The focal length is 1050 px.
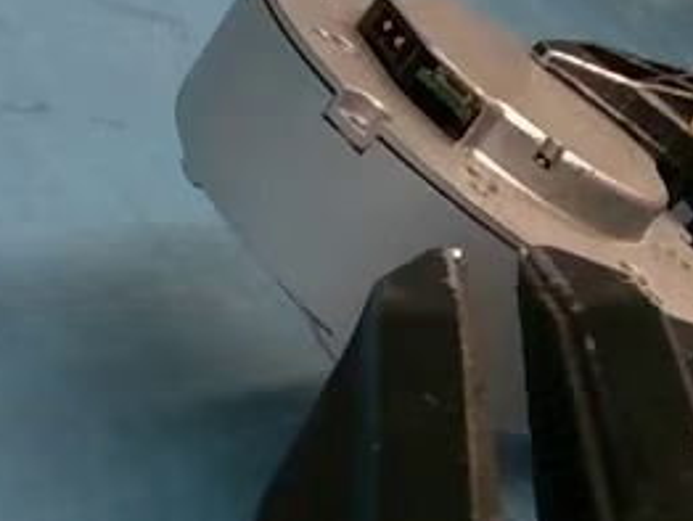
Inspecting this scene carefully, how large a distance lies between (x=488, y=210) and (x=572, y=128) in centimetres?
3.3

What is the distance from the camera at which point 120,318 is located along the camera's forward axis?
0.209m

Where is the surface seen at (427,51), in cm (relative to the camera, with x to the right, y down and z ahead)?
(1.2, -3.0, 14.8)

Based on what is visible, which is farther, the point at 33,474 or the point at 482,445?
the point at 33,474

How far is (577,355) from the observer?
0.248 ft

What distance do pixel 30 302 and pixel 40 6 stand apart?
107 mm

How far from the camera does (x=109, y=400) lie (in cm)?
19.2

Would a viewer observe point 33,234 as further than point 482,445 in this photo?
Yes

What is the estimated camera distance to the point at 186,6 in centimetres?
32.0

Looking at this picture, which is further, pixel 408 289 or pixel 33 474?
pixel 33 474

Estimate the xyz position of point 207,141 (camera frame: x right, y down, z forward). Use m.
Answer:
(-0.020, -0.017, 0.149)

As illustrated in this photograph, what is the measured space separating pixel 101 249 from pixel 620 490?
0.170m

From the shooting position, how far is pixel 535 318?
0.086m

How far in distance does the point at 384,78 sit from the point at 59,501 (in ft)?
0.282

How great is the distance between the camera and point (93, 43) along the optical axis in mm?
274

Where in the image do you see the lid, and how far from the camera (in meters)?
(485,115), 0.141 meters

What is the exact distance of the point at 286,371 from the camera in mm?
226

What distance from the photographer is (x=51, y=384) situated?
0.187m
